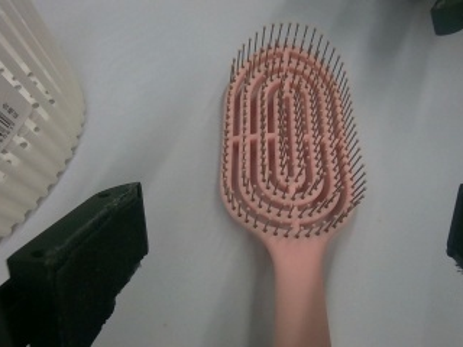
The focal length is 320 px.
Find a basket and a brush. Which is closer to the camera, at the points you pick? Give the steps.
Basket: at (12, 145), depth ≈ 12.6 cm
Brush: at (291, 152), depth ≈ 16.9 cm
Compare the depths: 12.6 < 16.9
Closer to the camera: basket
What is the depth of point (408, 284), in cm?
15.7
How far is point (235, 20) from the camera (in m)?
0.229
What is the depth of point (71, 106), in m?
0.162
